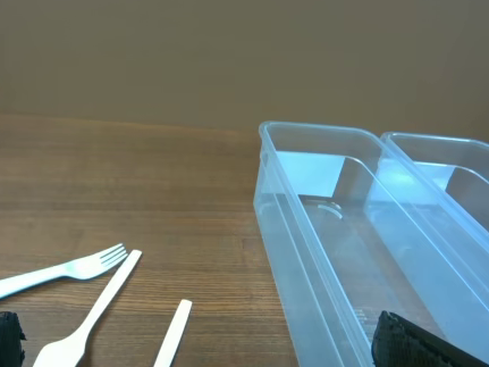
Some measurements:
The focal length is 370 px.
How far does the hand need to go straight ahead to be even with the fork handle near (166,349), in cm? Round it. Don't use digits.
Thirteen centimetres.

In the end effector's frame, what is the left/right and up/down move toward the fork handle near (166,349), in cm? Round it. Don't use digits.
Left by two centimetres, down by fifteen centimetres.

